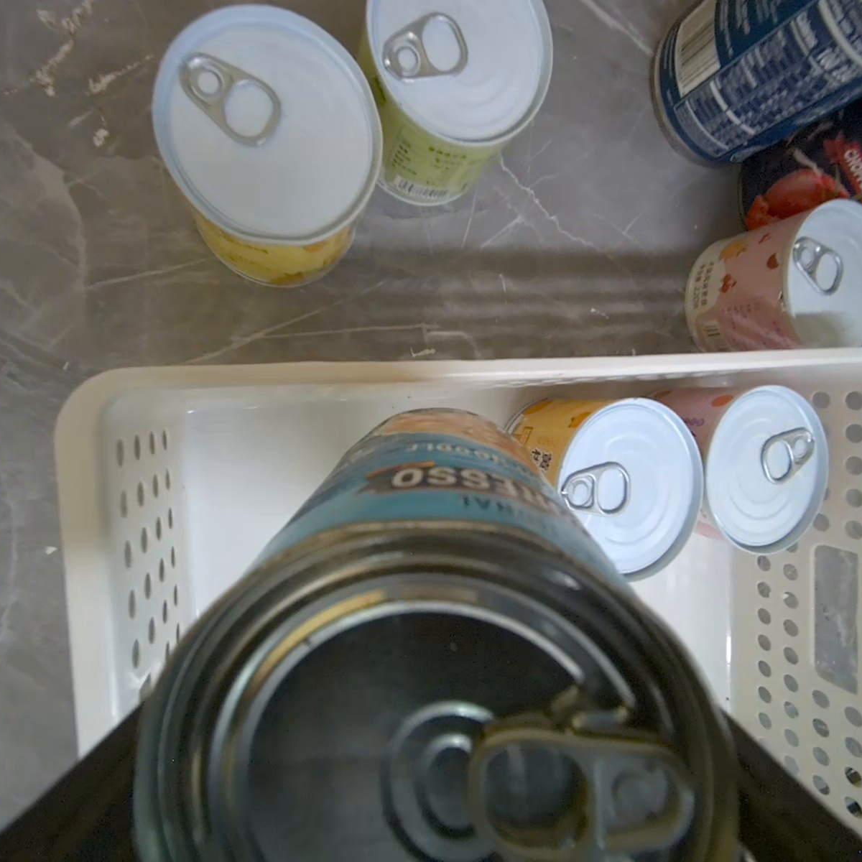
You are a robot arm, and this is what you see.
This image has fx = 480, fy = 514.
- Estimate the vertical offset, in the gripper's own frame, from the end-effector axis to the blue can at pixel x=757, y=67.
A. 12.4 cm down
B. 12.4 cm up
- B
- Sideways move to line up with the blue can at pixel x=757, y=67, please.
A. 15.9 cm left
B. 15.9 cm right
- B
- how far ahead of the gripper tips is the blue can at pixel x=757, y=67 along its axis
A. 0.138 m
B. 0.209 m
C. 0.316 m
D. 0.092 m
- B
